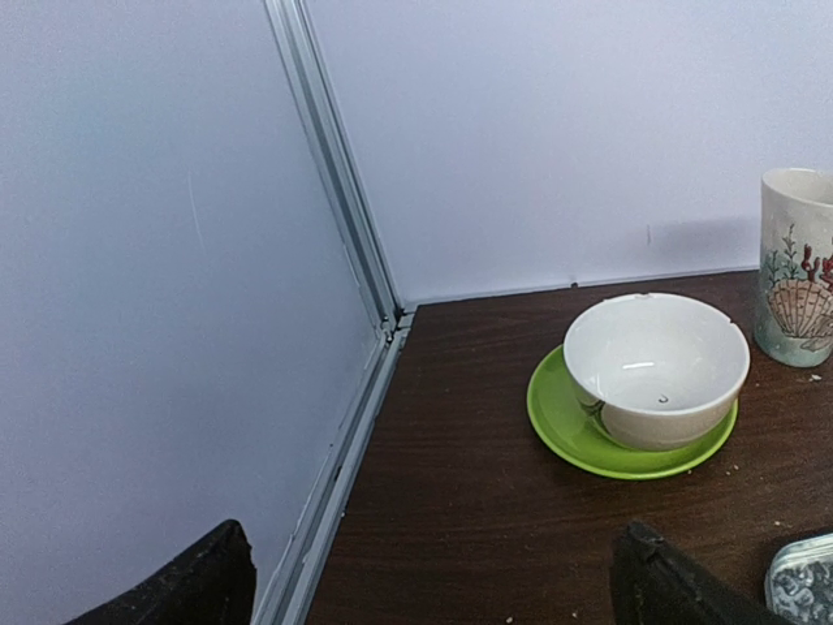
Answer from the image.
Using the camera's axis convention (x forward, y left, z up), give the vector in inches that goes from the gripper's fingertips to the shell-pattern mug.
(5.9, -10.5, 2.5)
